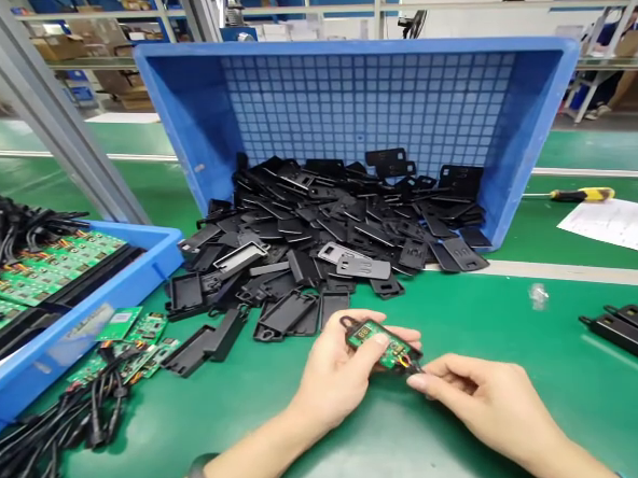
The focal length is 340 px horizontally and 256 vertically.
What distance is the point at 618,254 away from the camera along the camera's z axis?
1.612ft

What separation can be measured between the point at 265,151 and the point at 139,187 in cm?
42.9

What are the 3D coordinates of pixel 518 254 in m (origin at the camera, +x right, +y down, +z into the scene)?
(0.318, 0.032, 0.512)

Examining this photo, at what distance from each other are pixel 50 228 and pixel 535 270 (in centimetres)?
68.3

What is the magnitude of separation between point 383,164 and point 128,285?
0.464m

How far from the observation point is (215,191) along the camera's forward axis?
1.922 feet

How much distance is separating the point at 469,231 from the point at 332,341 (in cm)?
37.2

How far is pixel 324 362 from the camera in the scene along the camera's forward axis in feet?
0.928

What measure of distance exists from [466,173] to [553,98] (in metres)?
0.254

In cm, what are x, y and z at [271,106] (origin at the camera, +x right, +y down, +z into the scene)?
(-7.6, -29.6, 58.3)

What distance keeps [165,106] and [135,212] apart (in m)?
0.218

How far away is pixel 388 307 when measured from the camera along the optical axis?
426 millimetres

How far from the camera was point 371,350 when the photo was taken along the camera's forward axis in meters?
0.291

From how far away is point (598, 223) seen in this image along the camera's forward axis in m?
0.569

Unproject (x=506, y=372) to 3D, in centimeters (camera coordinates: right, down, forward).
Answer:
(14.5, 13.6, 24.9)

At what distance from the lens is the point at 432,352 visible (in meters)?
0.367

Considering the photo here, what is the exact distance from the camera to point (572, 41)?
0.299 m

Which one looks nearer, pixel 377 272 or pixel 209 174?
pixel 377 272

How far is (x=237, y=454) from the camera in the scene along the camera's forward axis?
0.826ft
